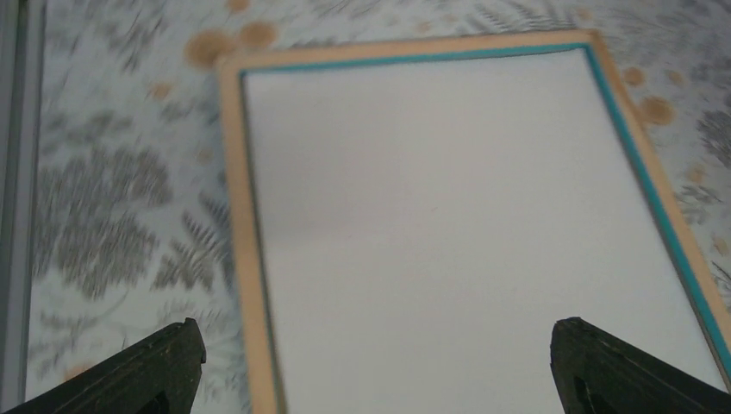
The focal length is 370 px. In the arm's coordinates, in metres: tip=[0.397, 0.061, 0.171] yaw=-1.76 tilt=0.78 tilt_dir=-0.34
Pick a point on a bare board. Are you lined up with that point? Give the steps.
Bare board: at (455, 213)
Going straight down, the gripper lands at: (338, 338)
Error right in the image: about 0.087 m
Error up in the image: about 0.090 m
Image right, in the arm's axes = (cos(yaw), sin(yaw)) = (cos(-1.76), sin(-1.76)) = (-0.188, -0.982)
Image up, in the arm's axes = (-sin(yaw), cos(yaw)) = (0.982, -0.188)
Move = error right * image right + error up * image up = 0.087 * (-0.188, -0.982) + 0.090 * (0.982, -0.188) = (0.072, -0.102) m
Target = tip + move = (0.397, 0.061) + (0.072, -0.102) = (0.469, -0.041) m
Distance to move = sqrt(0.072^2 + (-0.102)^2) = 0.125 m
Lined up (within 0.02 m)? 0.125 >= 0.02, so no
